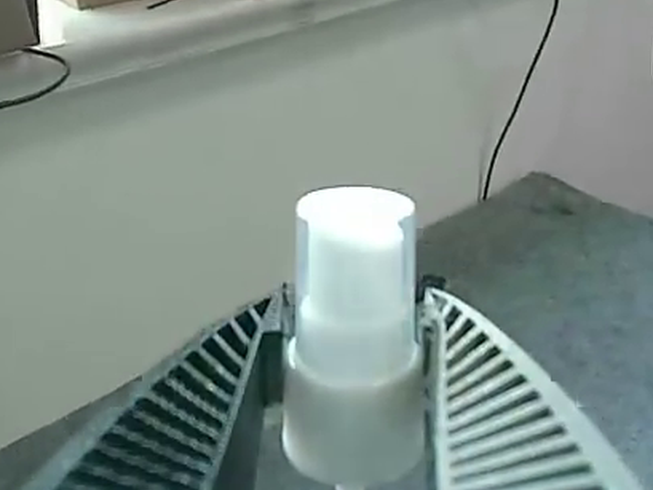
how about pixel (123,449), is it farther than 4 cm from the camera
yes

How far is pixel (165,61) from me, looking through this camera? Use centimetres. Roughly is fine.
approximately 45 cm

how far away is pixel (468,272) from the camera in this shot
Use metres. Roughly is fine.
approximately 0.64 m

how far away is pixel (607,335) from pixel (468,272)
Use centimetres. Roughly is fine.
approximately 13 cm

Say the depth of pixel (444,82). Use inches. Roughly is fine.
approximately 25 in

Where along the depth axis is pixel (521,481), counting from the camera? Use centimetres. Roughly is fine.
approximately 9 cm

